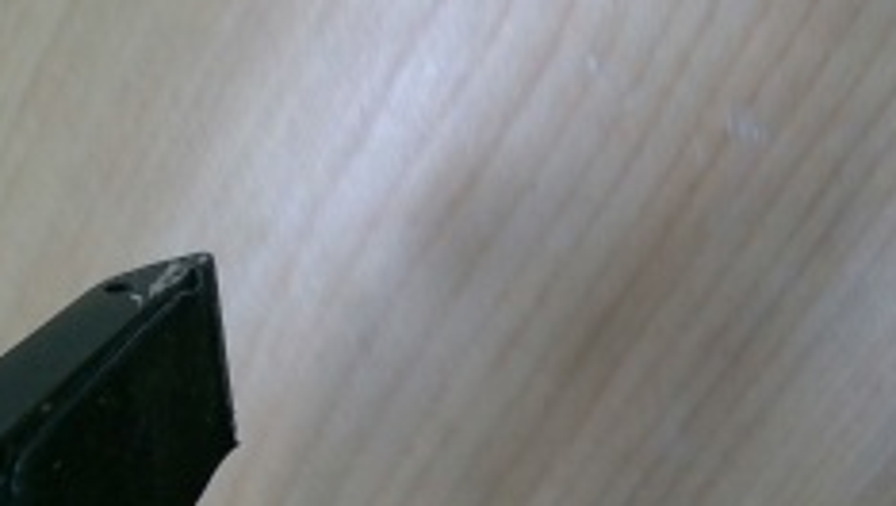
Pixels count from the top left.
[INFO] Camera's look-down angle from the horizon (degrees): 71
